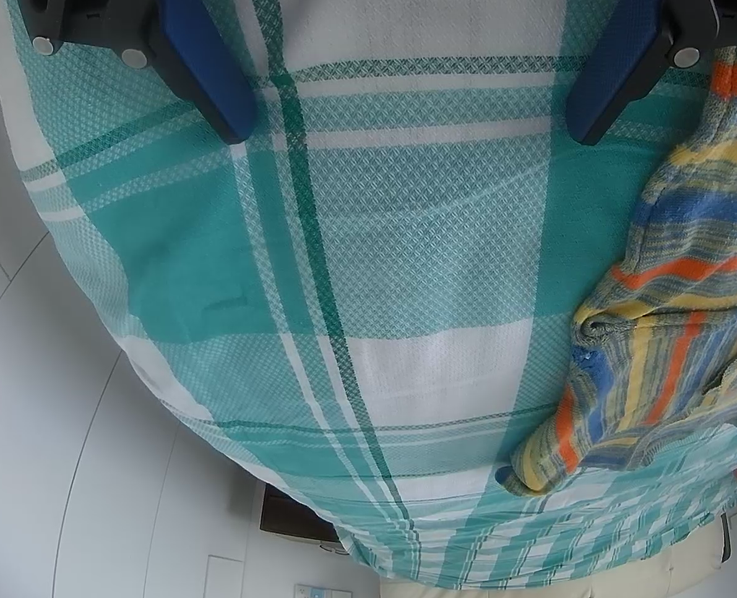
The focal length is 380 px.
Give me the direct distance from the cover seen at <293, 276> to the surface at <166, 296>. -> 0.06 metres
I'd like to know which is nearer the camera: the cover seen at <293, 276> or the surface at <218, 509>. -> The cover seen at <293, 276>
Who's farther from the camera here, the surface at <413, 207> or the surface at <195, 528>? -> The surface at <195, 528>
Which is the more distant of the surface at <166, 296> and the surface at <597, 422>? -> The surface at <597, 422>
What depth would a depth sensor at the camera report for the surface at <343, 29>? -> 0.08 metres
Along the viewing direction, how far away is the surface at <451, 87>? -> 0.08 metres
